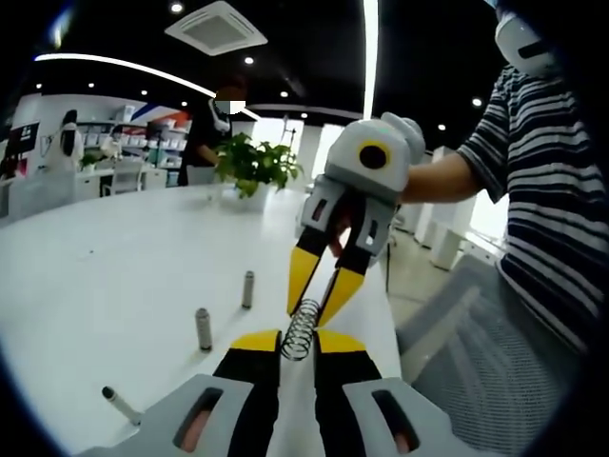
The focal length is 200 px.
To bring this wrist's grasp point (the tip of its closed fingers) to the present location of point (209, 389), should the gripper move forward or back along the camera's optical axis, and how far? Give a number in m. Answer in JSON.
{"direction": "back", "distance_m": 0.066}

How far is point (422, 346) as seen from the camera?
0.752ft

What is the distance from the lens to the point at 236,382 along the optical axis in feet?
0.19

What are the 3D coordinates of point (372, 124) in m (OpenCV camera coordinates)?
(0.060, -0.094, 0.144)

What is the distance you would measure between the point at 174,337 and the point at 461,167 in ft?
1.70

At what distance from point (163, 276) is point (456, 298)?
457mm

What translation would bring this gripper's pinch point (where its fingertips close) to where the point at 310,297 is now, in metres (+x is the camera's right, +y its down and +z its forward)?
(0.011, 0.044, 0.211)

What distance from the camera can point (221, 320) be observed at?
0.23 metres

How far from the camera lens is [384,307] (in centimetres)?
32.7

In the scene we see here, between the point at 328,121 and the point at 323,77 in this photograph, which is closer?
the point at 323,77

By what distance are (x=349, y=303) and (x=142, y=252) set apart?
42.2 cm

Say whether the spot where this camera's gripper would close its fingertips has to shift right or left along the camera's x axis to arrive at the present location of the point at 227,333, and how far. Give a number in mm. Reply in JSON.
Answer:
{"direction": "left", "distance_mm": 93}

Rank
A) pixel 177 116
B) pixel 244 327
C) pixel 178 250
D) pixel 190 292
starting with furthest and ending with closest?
pixel 177 116, pixel 178 250, pixel 190 292, pixel 244 327

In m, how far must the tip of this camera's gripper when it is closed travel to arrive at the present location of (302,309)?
0.02

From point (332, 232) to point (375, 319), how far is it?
0.19m

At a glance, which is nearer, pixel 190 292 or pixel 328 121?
pixel 190 292

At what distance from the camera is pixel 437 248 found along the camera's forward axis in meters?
3.07

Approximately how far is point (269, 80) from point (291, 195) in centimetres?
356.2

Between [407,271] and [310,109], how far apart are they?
4191 mm

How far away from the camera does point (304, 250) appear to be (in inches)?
5.94

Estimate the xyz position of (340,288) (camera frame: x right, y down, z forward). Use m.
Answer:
(0.027, 0.038, 0.140)

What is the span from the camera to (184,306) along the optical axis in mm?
233

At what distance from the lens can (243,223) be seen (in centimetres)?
64.8

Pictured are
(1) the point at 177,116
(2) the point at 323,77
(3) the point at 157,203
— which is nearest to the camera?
(3) the point at 157,203

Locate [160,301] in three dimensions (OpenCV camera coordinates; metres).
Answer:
(-0.200, 0.092, 0.223)

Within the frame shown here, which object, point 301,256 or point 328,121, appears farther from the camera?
point 328,121

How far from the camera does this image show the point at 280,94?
3957 mm
